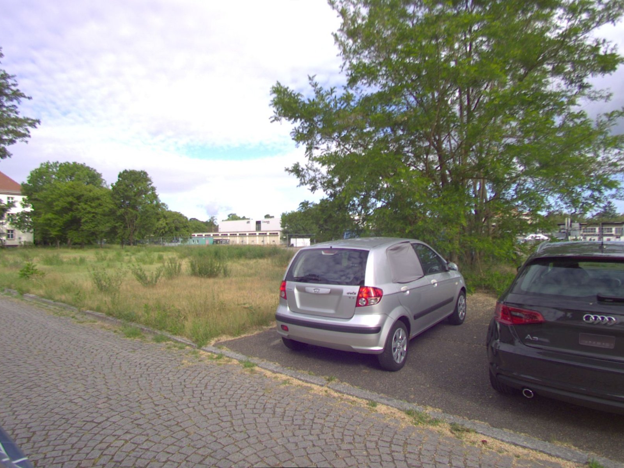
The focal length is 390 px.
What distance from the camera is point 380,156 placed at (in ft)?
26.6

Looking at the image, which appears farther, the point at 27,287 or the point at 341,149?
the point at 27,287

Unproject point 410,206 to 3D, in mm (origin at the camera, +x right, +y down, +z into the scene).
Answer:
(2304, -613, 9176)

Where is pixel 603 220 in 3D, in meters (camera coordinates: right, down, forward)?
(7.09, -0.32, 9.75)

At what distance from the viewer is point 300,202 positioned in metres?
9.52

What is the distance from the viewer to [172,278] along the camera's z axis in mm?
13821

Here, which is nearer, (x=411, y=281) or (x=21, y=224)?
(x=411, y=281)

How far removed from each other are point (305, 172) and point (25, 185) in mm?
86693

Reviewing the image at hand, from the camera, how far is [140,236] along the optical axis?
5423cm

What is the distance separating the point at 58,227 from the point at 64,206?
12.5 feet

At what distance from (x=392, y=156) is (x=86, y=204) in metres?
63.0

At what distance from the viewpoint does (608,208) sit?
8.92m

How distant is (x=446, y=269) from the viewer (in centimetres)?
608

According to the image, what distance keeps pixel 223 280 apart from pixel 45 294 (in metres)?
5.44

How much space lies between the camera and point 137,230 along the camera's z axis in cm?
5369

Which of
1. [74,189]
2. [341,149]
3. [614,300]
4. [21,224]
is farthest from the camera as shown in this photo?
[21,224]

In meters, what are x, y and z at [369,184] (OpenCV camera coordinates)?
(1.16, -0.99, 7.96)

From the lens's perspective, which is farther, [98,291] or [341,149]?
[98,291]

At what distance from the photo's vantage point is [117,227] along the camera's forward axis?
51.7 m

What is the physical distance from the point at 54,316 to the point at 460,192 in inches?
407

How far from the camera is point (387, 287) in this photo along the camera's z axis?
4307 mm

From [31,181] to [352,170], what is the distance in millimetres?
87794

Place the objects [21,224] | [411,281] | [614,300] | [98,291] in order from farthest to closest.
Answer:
[21,224]
[98,291]
[411,281]
[614,300]
